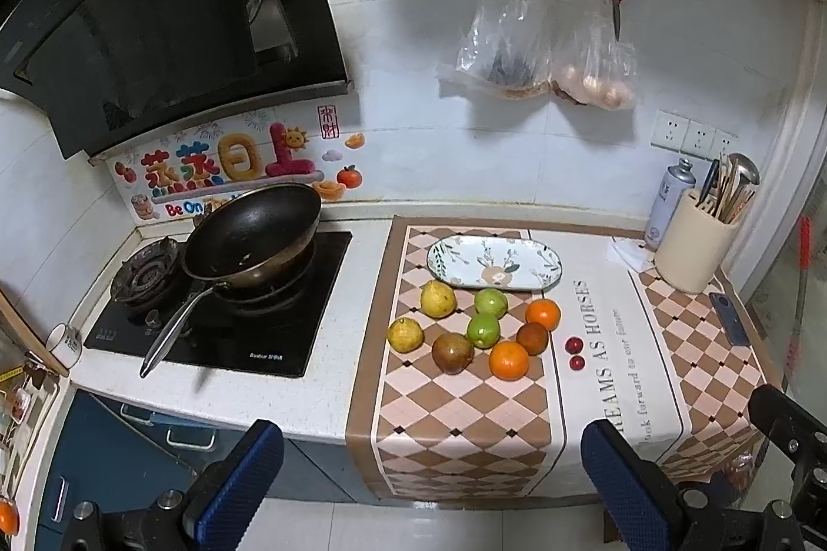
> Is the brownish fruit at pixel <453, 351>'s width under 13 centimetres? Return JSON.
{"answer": true}
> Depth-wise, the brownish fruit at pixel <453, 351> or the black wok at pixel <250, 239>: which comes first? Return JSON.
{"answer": "brownish fruit"}
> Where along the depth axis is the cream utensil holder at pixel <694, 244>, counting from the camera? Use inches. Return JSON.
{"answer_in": 23.6}
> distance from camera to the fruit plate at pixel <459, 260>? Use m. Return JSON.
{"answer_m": 0.746}
